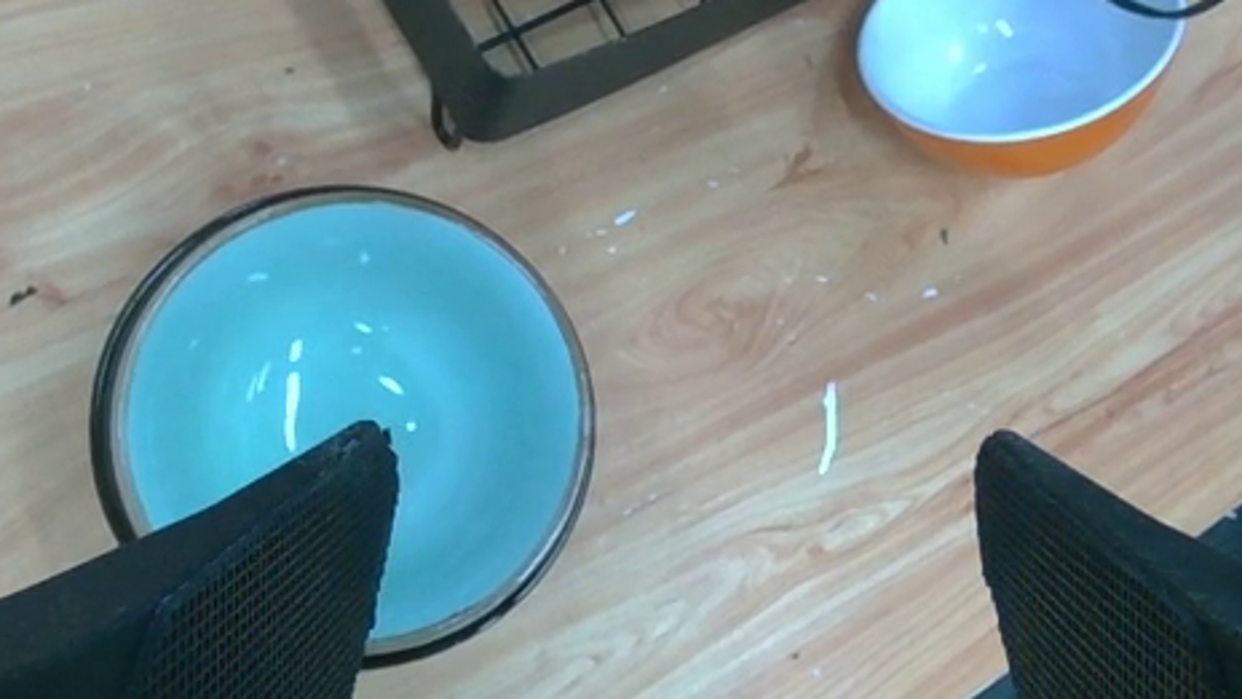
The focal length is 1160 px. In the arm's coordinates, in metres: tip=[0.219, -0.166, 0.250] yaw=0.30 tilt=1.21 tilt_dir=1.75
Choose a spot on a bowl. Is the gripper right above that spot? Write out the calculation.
Bowl: pixel (338, 312)
Spot straight below the gripper: (472, 557)
Offset right in the image ≈ -0.042 m
Offset up in the image ≈ 0.067 m
Image right, in the arm's axes = (cos(yaw), sin(yaw)) = (cos(0.30), sin(0.30)) = (0.955, 0.296)
Image up, in the arm's axes = (-sin(yaw), cos(yaw)) = (-0.296, 0.955)
Move = offset right * image right + offset up * image up = -0.042 * (0.955, 0.296) + 0.067 * (-0.296, 0.955) = (-0.060, 0.052) m
New position = tip + move = (0.219, -0.166) + (-0.060, 0.052) = (0.159, -0.114) m
Distance to move = sqrt((-0.060)^2 + 0.052^2) = 0.079 m
Lined up (within 0.02 m)? 0.079 >= 0.02, so no
